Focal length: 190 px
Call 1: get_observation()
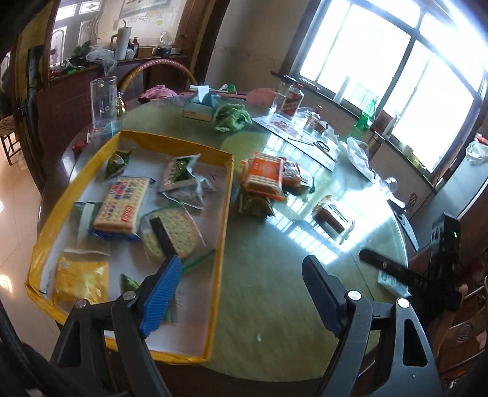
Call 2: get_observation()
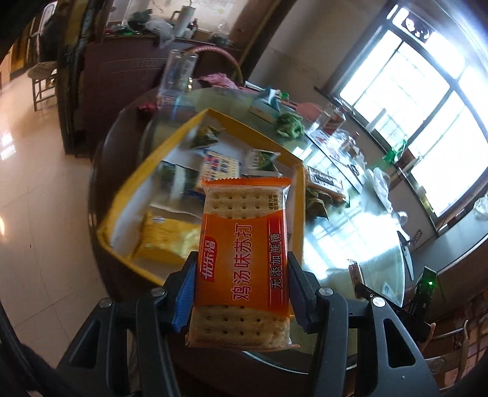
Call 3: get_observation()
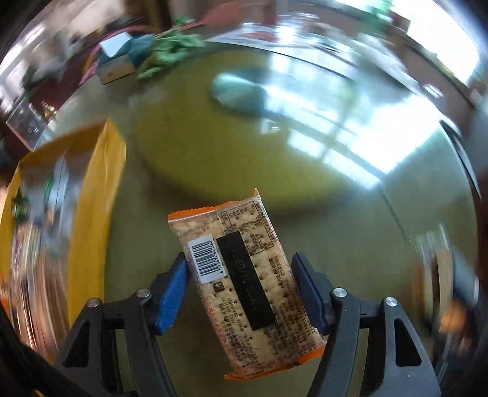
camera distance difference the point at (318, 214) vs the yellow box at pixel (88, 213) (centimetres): 5.4
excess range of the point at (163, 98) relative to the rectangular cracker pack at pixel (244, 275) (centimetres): 11.0
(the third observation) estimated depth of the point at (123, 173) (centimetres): 18.2
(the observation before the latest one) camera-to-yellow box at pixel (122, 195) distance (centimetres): 16.9
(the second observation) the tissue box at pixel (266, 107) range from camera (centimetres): 49.6
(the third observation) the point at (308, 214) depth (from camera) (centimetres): 16.4
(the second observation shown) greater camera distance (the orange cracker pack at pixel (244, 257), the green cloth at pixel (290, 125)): green cloth
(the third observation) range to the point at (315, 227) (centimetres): 15.9
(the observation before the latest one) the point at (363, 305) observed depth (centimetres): 6.6
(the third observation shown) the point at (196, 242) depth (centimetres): 10.5
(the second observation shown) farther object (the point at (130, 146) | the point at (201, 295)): point at (130, 146)
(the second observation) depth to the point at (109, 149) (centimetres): 27.2
